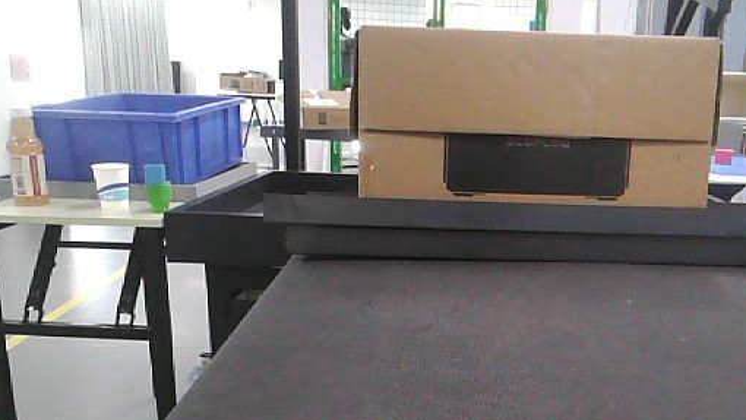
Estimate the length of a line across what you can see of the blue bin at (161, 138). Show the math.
Physical span ~ 42.2 cm
Edge pixels: (38, 135), (241, 140)
Apparent span = sqrt((241 - 38)**2 + (140 - 135)**2) = 203 px
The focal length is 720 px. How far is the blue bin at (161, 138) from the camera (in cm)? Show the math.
Distance from the camera = focal length * physical span / apparent span = 720 * 42.2 / 203 = 149.7 cm
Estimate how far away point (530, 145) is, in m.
0.92
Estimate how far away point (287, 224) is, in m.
0.91
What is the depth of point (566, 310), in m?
0.75
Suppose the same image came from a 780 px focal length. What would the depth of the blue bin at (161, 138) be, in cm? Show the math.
Distance from the camera = focal length * physical span / apparent span = 780 * 42.2 / 203 = 162.1 cm
